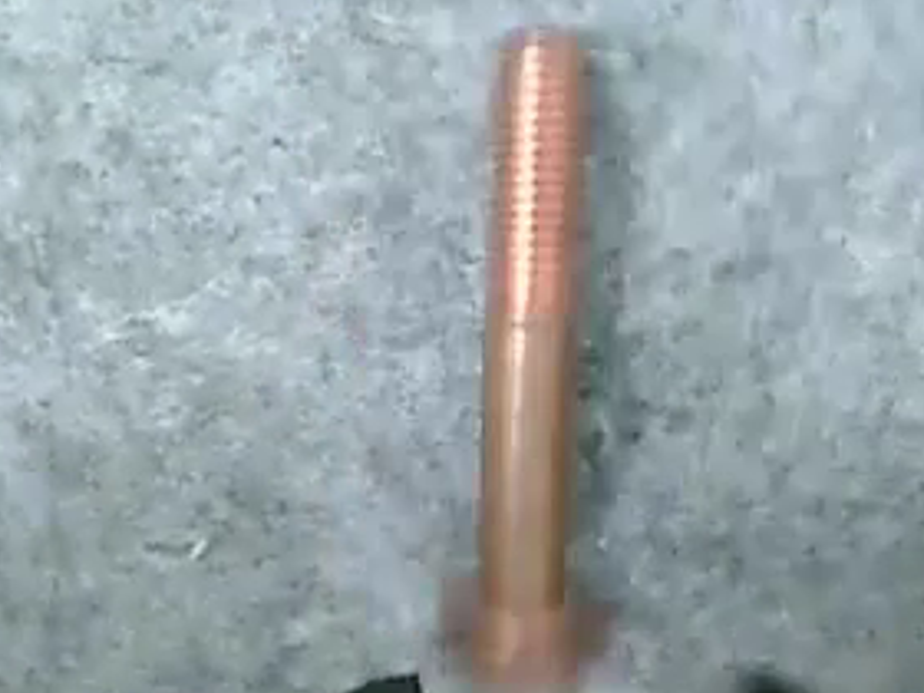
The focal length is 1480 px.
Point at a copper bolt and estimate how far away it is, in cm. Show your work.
Pixel: (519, 622)
Edge pixels: (524, 31), (524, 688)
Size in pixels = 688 - 31 = 657 px
True size ≈ 7.8 cm
Distance = focal length × true size / size in pixels = 1480 × 7.8 / 657 = 17.6 cm
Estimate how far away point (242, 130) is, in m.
0.162
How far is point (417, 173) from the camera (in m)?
0.164
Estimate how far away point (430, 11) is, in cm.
15.6
